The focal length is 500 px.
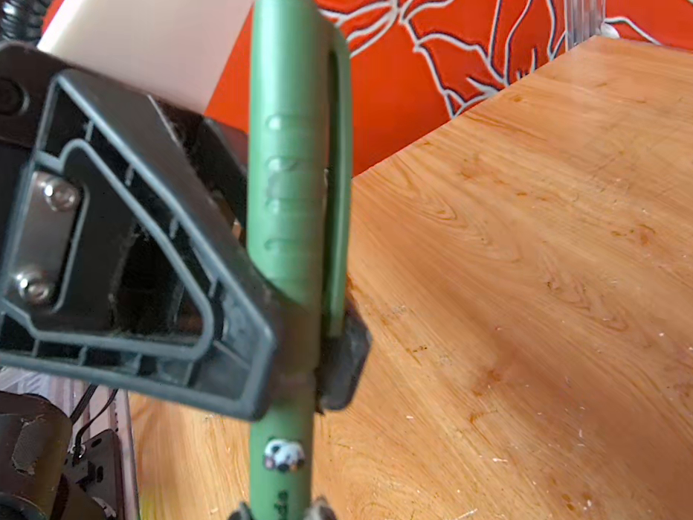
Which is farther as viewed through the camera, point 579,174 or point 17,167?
point 579,174

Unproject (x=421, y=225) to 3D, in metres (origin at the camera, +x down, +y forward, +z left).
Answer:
(-0.035, 0.541, -0.073)

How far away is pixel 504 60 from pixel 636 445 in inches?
21.37

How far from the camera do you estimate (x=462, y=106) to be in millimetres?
736

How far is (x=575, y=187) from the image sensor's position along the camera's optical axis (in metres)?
0.514

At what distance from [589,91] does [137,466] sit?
618mm

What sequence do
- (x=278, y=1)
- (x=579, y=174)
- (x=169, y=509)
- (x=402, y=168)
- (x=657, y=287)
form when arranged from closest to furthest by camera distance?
1. (x=278, y=1)
2. (x=169, y=509)
3. (x=657, y=287)
4. (x=579, y=174)
5. (x=402, y=168)

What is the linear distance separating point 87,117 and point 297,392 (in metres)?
0.071

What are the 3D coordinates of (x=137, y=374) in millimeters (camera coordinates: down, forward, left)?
(22, 98, 43)

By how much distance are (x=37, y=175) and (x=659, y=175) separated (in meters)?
0.525

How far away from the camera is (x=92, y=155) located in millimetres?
99

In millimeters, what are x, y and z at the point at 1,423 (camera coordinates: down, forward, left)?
(97, 293, 220)

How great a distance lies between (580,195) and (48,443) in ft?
1.599

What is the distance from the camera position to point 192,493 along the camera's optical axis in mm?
390

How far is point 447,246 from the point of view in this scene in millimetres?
508

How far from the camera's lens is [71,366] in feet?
0.345

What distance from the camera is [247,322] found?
3.19 inches

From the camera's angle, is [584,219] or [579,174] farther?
[579,174]

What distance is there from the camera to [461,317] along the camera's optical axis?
442mm

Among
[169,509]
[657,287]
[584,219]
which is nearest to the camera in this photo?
[169,509]

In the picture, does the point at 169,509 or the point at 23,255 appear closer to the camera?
the point at 23,255

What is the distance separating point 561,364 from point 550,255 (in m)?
0.109

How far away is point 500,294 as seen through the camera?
0.447m
